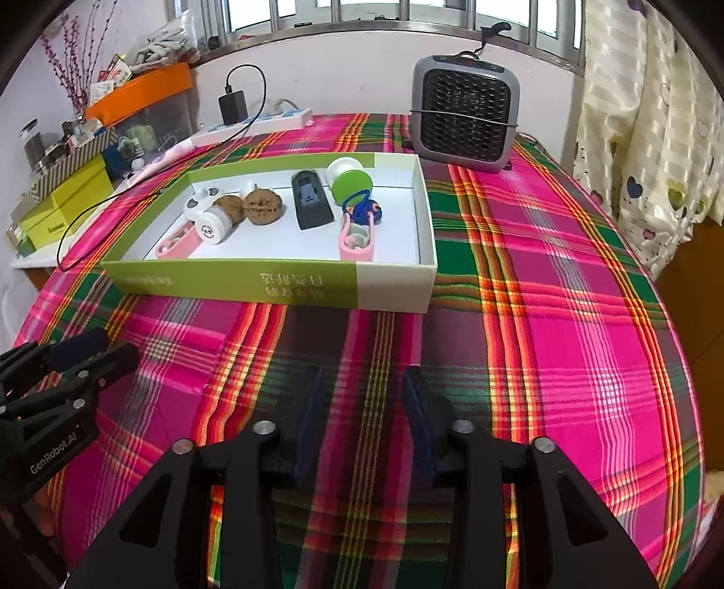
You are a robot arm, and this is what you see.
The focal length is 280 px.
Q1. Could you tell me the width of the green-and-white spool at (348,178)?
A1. 2.9cm

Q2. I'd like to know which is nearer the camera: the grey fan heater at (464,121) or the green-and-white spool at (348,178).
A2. The green-and-white spool

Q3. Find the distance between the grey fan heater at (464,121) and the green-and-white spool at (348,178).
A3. 15.6cm

